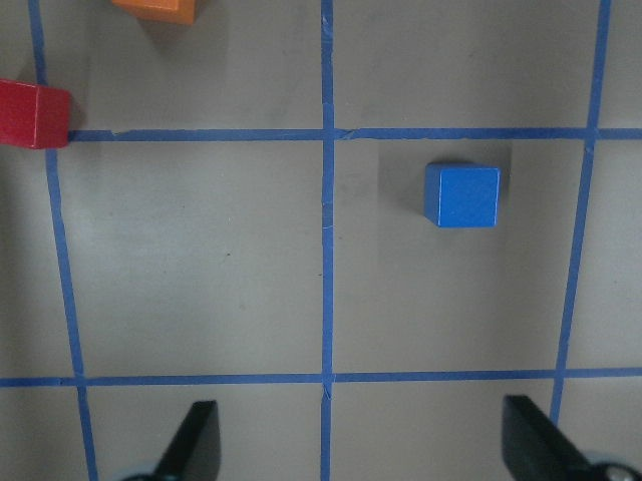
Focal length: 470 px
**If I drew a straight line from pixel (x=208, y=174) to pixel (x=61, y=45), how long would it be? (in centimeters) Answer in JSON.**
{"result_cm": 16.0}

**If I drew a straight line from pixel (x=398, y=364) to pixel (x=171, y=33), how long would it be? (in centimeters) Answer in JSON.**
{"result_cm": 36.7}

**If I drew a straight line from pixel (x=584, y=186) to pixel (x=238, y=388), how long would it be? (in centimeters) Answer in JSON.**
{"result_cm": 38.2}

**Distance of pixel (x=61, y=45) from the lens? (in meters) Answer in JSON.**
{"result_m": 0.390}

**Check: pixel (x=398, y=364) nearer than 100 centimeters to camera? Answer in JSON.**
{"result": true}

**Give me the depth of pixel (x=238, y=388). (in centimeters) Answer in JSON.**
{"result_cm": 46.6}

